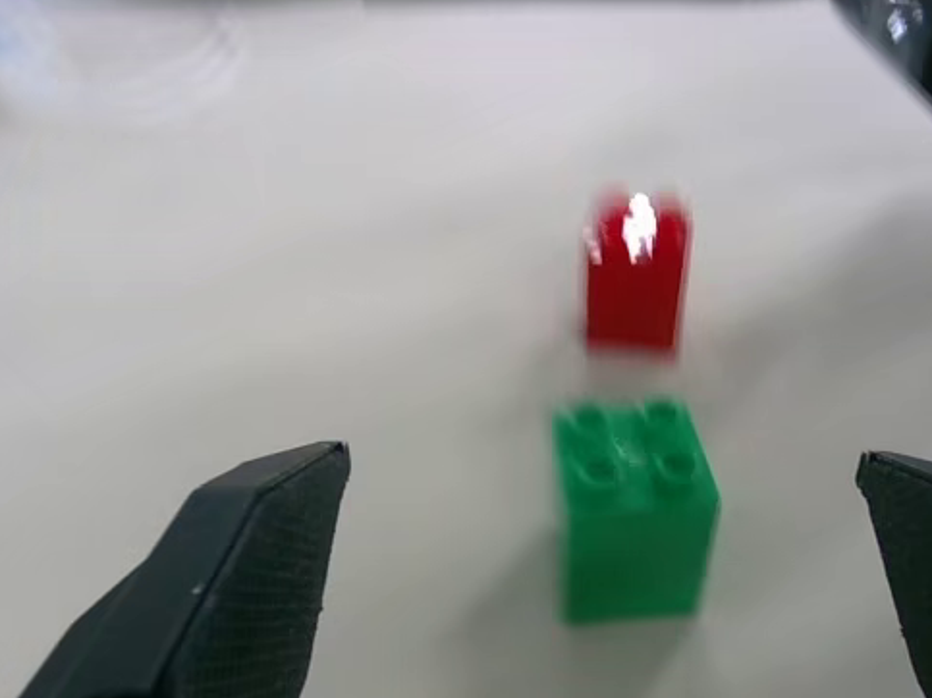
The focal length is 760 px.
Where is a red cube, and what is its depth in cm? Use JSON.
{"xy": [639, 234], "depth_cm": 23.5}
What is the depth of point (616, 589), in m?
0.167
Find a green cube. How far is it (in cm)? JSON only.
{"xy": [639, 494], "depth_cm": 15.5}
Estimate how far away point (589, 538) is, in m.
0.156
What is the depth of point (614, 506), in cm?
15.2
